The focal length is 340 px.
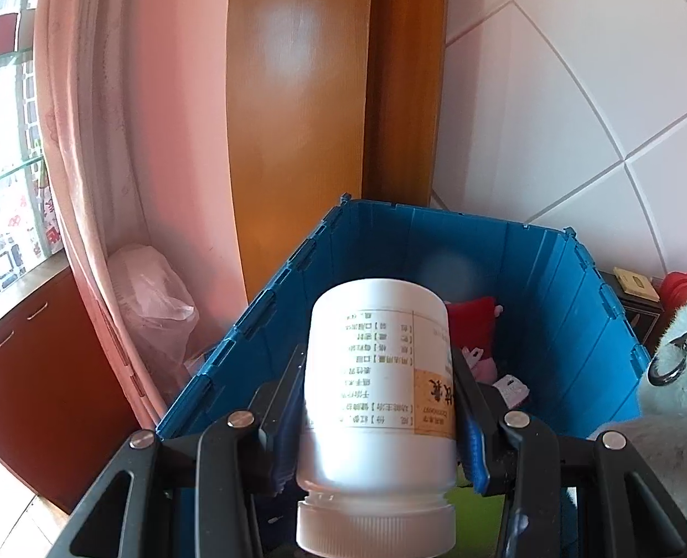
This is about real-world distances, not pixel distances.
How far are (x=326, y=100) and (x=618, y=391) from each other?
0.607 metres

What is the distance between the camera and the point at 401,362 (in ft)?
0.273

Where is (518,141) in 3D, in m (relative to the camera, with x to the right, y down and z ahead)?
(0.355, -0.282, 0.590)

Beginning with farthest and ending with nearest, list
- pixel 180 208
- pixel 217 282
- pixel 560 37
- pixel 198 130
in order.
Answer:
pixel 217 282
pixel 180 208
pixel 198 130
pixel 560 37

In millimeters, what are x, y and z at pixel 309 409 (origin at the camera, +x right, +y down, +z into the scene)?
(-9, 35, 85)

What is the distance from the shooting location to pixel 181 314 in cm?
95.3

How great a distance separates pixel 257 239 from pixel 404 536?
0.736 m

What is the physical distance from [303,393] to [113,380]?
1385 mm

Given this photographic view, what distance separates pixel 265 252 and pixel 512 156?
22.86 inches

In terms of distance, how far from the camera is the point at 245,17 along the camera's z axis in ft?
1.614

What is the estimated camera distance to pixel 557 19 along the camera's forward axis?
420mm

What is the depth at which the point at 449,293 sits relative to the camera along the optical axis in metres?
0.599

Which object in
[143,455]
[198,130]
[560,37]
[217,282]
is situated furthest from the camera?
[217,282]

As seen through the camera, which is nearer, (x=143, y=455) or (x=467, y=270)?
(x=143, y=455)

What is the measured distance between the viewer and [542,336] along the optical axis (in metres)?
0.485

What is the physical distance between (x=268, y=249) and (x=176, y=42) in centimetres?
69.4

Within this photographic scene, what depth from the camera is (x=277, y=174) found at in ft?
2.129

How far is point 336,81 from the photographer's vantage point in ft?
1.692

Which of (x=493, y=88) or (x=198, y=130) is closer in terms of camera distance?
(x=493, y=88)

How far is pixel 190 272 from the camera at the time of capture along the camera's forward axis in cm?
113.8

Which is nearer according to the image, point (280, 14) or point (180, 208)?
point (280, 14)

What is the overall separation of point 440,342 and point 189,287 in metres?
1.245

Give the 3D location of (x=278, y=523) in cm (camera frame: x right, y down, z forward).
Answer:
(-7.7, 26.3, 29.3)
